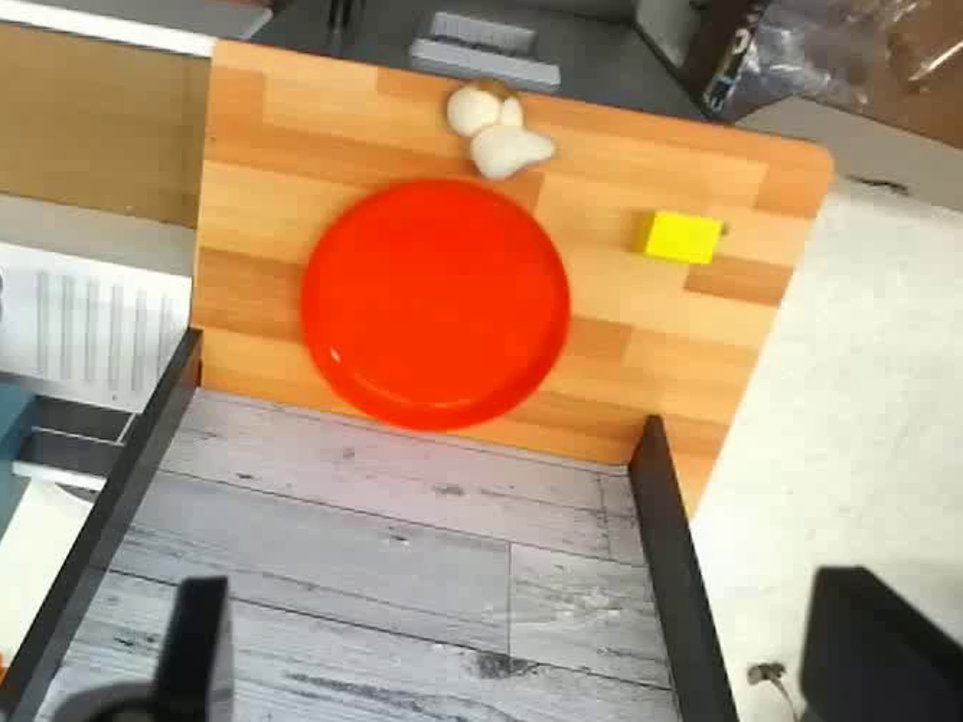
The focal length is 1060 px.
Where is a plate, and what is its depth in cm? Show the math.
Position in the image: (436, 303)
Opposite edges: (299, 305), (570, 305)
Apparent size = 570 − 299 = 271 px
True size ≈ 18.6 cm
Depth = focal length × true size / apparent size = 1060 × 18.6 / 271 = 72.8 cm
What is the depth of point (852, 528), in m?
1.346
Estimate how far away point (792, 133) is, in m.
0.860
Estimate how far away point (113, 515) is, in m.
0.614
